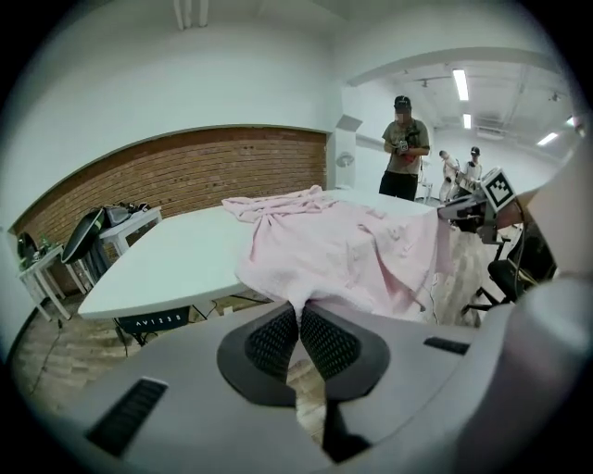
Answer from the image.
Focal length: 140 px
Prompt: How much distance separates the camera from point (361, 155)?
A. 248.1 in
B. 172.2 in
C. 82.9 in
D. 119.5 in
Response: C

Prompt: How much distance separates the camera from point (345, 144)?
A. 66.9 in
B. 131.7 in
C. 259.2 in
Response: A

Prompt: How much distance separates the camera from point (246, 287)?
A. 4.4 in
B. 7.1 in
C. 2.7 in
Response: B

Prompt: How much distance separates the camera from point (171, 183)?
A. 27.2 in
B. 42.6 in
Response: B

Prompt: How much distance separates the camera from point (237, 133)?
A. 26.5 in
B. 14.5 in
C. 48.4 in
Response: C

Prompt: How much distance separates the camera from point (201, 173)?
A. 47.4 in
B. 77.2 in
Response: A

